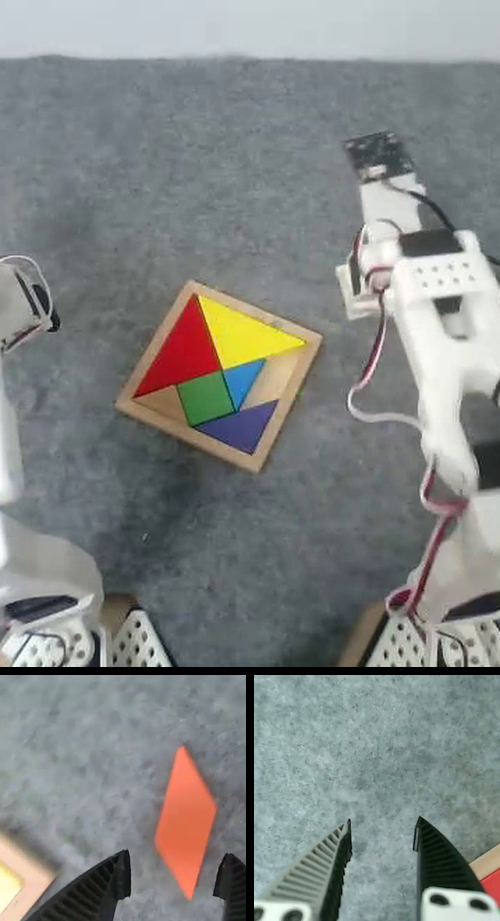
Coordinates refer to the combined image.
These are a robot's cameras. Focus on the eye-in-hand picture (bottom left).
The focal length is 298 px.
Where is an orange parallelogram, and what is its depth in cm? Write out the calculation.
Position in the image: (186, 820)
Edges: (161, 815), (211, 829)
Apparent span = sqrt((211 - 161)^2 + (829 - 815)^2) = 52 px
Physical span ≈ 2.6 cm
Distance from the camera = focal length * physical span / apparent span = 298 * 2.6 / 52 = 14.9 cm
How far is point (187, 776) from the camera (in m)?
0.145
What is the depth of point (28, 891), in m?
0.148
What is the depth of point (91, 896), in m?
0.100
